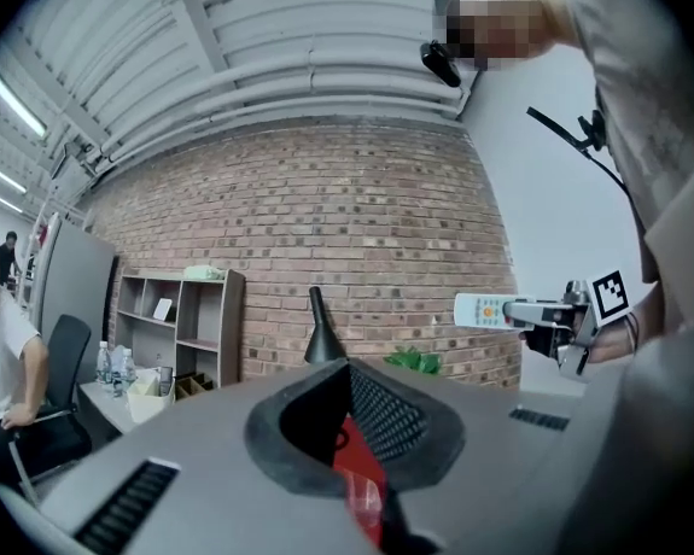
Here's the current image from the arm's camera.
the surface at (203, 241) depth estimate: 33.8 in
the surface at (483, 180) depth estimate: 36.8 in
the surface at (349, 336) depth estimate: 29.9 in
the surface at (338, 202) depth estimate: 35.0 in
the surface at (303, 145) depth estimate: 39.0 in
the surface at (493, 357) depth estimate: 28.4 in
